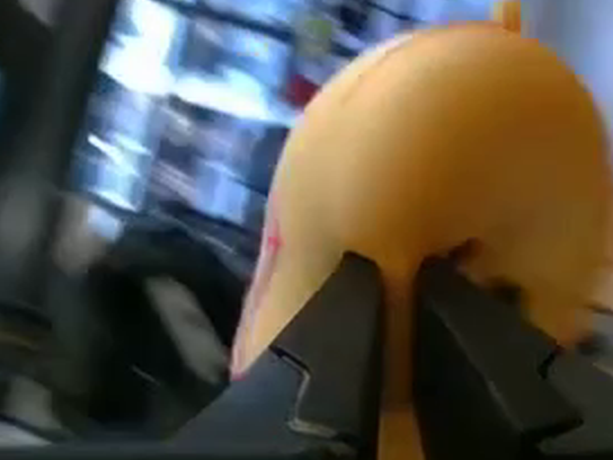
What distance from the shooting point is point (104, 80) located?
13.197 feet

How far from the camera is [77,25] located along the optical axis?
400.3 cm

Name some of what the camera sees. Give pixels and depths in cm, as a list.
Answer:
- orange-tan donut (454, 208): 10.6 cm

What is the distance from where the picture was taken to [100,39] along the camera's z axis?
401.4cm

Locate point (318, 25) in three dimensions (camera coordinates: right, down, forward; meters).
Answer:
(0.072, -1.157, 4.076)

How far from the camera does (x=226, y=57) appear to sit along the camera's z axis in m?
4.066

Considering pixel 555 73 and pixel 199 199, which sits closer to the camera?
pixel 555 73

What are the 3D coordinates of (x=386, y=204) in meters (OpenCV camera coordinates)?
(0.011, -0.004, 0.104)

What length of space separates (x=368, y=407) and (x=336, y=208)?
1.78 inches

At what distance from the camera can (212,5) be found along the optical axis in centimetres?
407.0

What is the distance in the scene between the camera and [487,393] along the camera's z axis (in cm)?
7.0

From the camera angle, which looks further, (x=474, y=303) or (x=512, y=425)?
(x=474, y=303)

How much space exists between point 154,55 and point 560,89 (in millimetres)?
4133

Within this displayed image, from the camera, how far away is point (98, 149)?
157.72 inches

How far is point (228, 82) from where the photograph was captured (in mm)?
4072

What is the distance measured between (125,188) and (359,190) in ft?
13.292

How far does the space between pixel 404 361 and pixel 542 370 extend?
3.4cm

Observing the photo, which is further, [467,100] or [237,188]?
[237,188]
